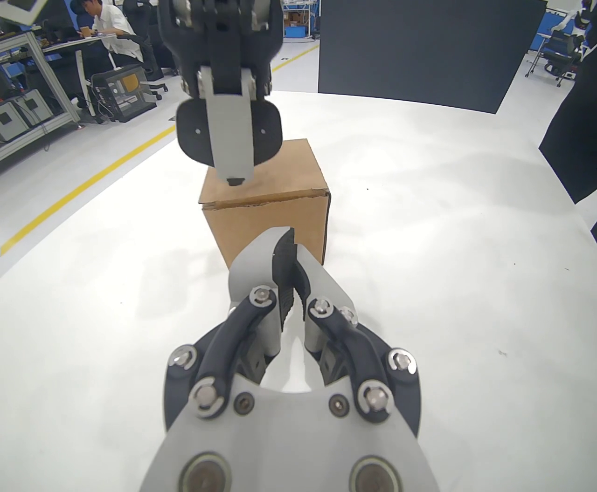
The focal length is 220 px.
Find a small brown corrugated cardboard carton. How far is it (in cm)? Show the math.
Location: (287, 192)
Opposite edges: (213, 234), (329, 193)
Span in pixels = √((329 − 213)² + (234 − 193)²) = 123 px
Real span ≈ 8.6 cm
Distance from the camera = focal length × real span / span in pixels = 220 × 8.6 / 123 = 15.4 cm
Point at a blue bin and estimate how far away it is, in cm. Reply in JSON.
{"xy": [295, 31], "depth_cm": 522.3}
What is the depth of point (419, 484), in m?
0.04
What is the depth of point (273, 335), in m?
0.09
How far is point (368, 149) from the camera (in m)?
0.34
